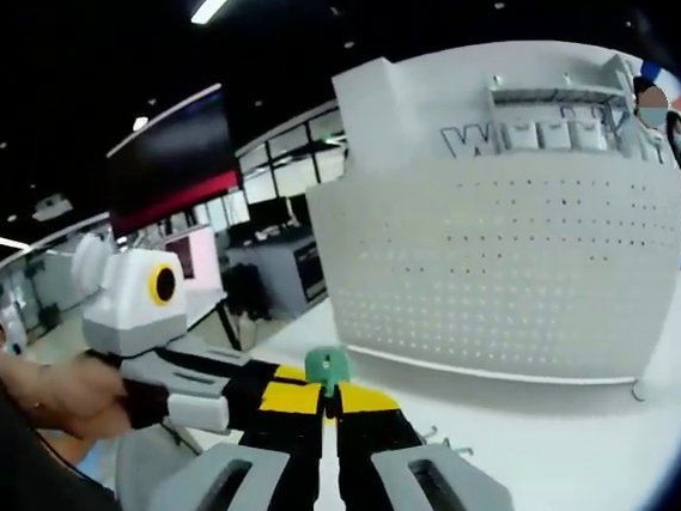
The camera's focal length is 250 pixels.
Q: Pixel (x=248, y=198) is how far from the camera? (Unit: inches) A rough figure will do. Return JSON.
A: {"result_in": 205}
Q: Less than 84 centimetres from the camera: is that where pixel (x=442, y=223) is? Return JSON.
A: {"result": true}
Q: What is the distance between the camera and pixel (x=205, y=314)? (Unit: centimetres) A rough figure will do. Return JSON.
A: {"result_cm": 67}
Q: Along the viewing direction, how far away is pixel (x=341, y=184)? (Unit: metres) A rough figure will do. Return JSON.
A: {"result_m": 0.44}
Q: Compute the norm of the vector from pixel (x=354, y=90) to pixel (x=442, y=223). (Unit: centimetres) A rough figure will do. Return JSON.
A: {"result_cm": 289}
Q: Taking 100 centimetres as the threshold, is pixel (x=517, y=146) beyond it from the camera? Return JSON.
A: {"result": true}
